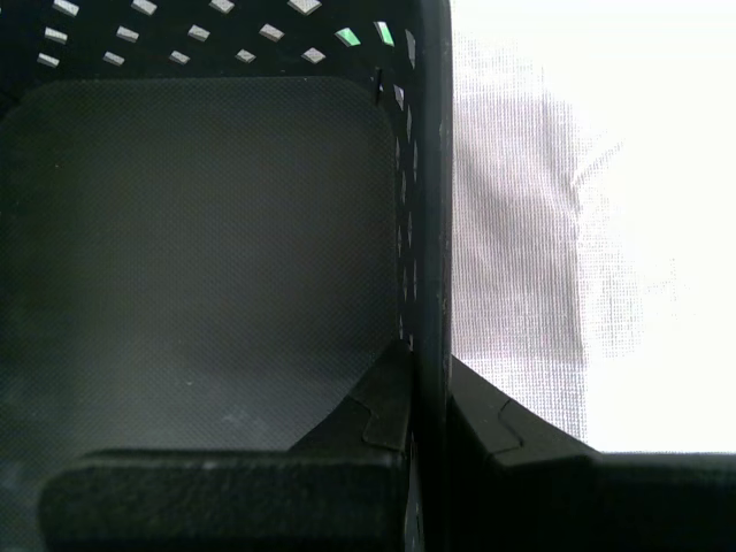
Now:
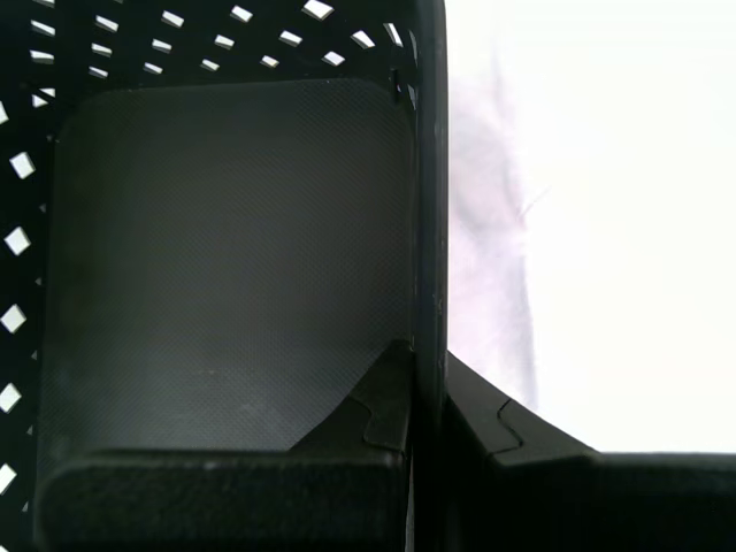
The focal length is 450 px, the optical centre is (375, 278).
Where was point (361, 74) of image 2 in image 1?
moved
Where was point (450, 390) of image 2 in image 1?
on the gripper
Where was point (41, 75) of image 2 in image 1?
out of view
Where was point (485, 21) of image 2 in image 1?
out of view
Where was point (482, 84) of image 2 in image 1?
out of view
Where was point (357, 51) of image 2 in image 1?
moved
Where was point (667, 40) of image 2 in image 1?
out of view
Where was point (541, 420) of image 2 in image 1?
on the gripper
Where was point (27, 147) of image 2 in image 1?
out of view
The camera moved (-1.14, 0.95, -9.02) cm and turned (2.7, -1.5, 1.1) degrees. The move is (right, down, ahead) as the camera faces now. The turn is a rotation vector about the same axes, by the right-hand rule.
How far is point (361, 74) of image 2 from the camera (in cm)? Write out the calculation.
Same point in image 1: it moved, so can't triangulate
Depth ≈ 17.1 cm
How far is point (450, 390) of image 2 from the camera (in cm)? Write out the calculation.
Same point in image 1: it moves with the camera, so can't triangulate
Depth ≈ 7.8 cm
